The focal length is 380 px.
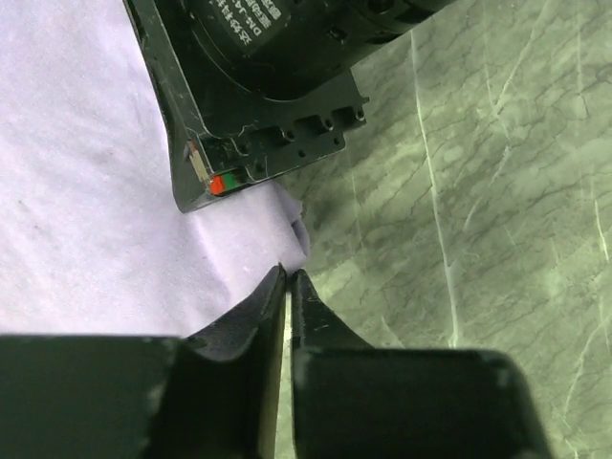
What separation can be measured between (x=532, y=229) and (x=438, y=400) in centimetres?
19.1

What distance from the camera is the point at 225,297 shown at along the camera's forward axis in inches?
7.70

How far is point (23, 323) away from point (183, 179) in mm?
131

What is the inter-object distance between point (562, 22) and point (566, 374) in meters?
0.177

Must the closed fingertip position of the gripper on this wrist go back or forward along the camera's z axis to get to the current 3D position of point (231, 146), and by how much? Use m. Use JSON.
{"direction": "back", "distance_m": 0.033}

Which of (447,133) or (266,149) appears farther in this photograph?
(447,133)

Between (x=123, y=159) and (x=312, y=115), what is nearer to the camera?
(x=312, y=115)

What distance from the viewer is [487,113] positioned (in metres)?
0.185

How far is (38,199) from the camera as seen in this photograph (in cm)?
20.0

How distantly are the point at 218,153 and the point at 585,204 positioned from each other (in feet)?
0.590

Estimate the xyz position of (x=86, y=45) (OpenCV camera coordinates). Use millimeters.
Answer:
(-114, -97, 193)

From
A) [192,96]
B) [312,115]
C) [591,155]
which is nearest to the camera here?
[192,96]

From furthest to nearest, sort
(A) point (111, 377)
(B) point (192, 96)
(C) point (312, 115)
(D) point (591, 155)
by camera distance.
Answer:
(D) point (591, 155)
(C) point (312, 115)
(B) point (192, 96)
(A) point (111, 377)

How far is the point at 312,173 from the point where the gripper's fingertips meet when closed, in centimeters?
7.3

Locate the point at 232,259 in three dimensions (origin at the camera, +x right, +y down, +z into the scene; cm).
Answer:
(-3.5, 1.3, 18.2)

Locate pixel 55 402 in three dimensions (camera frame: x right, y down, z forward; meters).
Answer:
(-0.021, 0.014, 0.031)

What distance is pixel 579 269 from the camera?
0.188 m

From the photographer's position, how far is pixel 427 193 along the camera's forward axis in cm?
19.5

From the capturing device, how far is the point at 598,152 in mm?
180

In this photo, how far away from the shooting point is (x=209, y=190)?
0.124m

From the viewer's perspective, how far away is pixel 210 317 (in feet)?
0.648

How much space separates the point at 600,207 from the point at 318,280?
0.146 meters

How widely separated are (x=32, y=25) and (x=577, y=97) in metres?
0.279

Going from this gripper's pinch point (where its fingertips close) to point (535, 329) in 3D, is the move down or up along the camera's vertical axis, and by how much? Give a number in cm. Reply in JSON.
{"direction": "down", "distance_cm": 3.4}

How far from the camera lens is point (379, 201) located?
0.199m

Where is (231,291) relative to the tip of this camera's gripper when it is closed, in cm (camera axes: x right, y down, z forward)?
(-3.1, 1.2, 4.1)

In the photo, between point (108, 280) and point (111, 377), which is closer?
point (111, 377)
